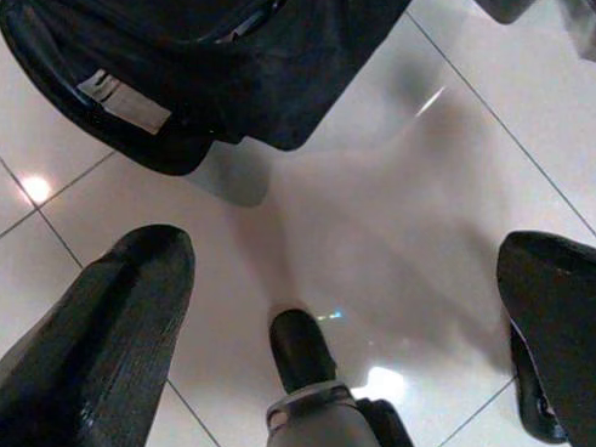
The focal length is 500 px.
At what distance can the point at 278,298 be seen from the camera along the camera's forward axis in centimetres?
66.2

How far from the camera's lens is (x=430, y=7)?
675mm

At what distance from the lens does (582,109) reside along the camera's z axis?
658 millimetres

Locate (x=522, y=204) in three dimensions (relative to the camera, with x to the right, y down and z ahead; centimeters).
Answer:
(30.3, -2.5, 65.4)

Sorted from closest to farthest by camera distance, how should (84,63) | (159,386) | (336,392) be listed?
(159,386)
(336,392)
(84,63)

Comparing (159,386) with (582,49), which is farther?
(582,49)

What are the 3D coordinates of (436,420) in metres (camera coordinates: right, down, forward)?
(0.183, 0.261, 0.657)

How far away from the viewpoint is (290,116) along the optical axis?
0.592m

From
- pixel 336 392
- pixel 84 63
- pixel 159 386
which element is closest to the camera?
pixel 159 386

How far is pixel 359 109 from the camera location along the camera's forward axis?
66.9 centimetres

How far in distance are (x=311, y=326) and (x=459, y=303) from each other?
201 mm

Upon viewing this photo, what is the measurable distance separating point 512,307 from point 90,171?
2.150ft

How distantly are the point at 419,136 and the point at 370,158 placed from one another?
0.238 ft

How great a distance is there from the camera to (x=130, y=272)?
3.02 inches

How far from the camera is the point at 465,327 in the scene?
66.1cm

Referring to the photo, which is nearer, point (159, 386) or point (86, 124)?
point (159, 386)

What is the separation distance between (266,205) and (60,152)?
286 mm

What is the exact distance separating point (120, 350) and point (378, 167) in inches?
24.43

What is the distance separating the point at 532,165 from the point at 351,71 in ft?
0.915

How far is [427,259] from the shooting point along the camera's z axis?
0.653 meters

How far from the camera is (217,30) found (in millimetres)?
386

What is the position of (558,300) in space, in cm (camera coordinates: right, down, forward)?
(4.4, 1.3, 8.2)
